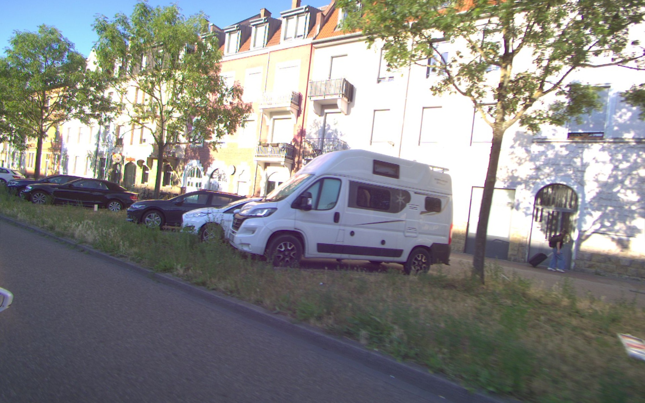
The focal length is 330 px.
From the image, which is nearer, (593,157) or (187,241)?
(187,241)

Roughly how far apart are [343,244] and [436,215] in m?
2.67

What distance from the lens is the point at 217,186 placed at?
2499 centimetres

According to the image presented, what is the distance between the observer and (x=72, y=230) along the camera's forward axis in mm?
8012

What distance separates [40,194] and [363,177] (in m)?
14.1

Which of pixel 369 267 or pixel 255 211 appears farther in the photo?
pixel 369 267

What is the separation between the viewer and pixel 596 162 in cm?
1294

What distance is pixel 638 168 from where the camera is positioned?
1229cm

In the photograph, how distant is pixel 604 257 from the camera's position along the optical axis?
12.6m

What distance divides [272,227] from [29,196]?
1306cm

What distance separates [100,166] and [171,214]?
30755mm

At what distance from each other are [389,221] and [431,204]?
1308mm

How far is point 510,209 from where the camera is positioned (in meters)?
14.6

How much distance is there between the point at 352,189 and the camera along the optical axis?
726cm

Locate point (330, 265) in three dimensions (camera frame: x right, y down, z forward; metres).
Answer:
(0.15, 1.32, 8.22)

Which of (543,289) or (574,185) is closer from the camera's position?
(543,289)

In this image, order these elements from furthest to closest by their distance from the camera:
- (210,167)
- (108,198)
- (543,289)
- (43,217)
(210,167) → (108,198) → (43,217) → (543,289)

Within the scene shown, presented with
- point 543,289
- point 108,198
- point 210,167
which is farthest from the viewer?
point 210,167

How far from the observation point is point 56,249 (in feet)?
22.7

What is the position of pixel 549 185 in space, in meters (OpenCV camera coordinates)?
(9.35, -1.02, 13.75)

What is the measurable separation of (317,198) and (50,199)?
12876 millimetres

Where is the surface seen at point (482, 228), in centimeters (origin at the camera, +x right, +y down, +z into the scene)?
(343, 37, 716)

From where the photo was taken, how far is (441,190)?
27.5 feet
